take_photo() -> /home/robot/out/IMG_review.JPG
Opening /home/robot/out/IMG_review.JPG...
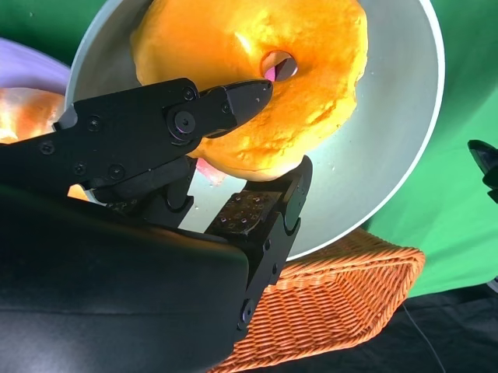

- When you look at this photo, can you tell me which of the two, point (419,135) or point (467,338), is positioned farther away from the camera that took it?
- Point (467,338).
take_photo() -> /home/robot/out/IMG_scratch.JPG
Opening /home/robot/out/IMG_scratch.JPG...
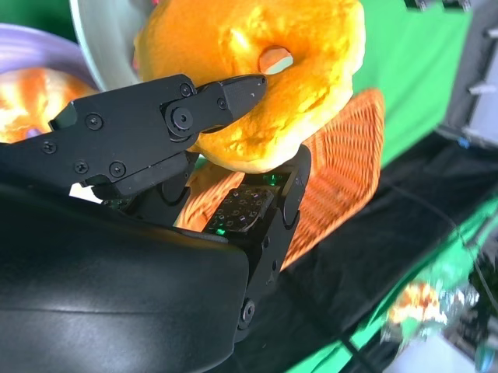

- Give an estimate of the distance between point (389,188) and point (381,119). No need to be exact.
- ~0.68m.
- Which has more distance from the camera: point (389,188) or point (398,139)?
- Point (389,188).
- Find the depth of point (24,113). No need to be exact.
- ~0.21m.
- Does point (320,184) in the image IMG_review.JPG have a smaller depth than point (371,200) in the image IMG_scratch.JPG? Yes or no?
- Yes.
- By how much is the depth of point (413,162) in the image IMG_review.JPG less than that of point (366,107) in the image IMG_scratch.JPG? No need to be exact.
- 0.17m.
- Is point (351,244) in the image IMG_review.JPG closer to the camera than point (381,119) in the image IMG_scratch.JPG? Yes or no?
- Yes.
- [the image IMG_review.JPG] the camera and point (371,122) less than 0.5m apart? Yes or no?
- Yes.
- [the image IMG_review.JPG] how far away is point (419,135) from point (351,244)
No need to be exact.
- ~0.14m.
